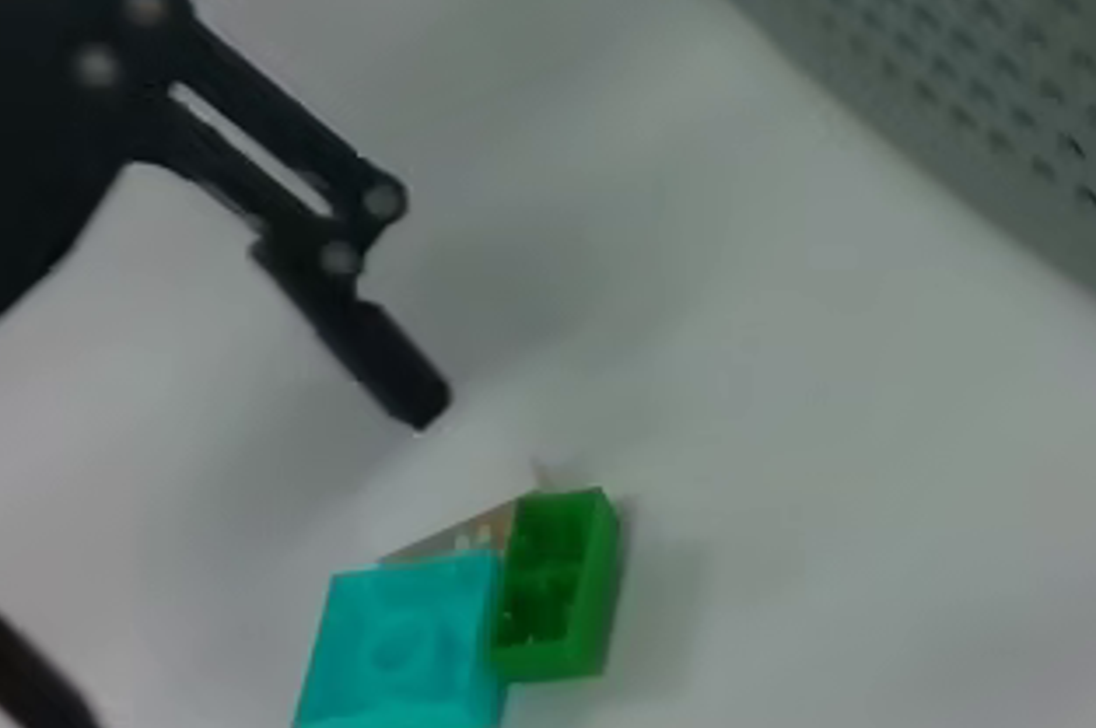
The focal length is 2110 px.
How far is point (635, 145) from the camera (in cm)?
42.7
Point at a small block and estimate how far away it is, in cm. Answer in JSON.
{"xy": [397, 677], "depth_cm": 33.8}
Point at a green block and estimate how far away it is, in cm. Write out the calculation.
Pixel: (562, 554)
Opposite edges: (501, 580), (612, 592)
Span in the image = √((612 − 501)² + (592 − 580)²) = 112 px
True span ≈ 1.8 cm
Distance = focal length × true span ÷ span in the image = 2110 × 1.8 ÷ 112 = 33.9 cm
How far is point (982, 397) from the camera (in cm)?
34.5
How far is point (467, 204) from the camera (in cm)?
43.8
